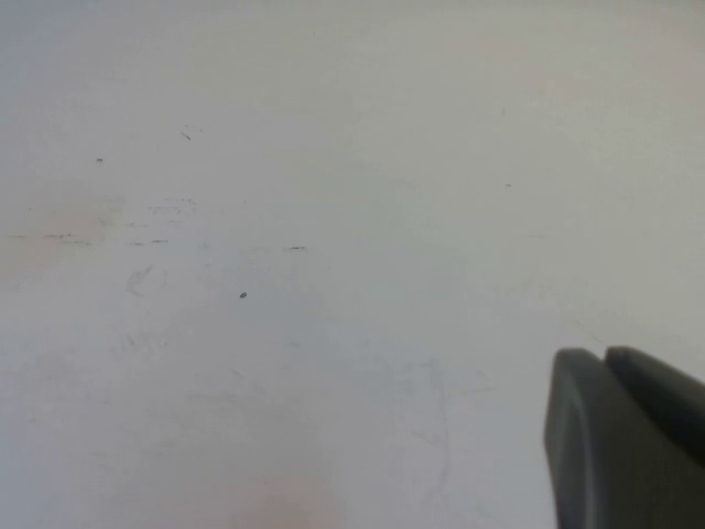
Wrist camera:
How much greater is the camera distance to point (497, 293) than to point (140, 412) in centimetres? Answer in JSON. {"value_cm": 5.4}
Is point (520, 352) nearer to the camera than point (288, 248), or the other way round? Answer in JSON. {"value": "point (520, 352)"}
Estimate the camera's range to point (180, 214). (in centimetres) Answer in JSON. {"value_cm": 40.5}
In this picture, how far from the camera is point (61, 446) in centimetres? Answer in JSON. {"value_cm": 27.6}
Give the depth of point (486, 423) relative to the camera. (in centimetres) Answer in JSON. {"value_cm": 27.7}
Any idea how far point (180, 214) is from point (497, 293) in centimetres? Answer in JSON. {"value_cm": 19.5}
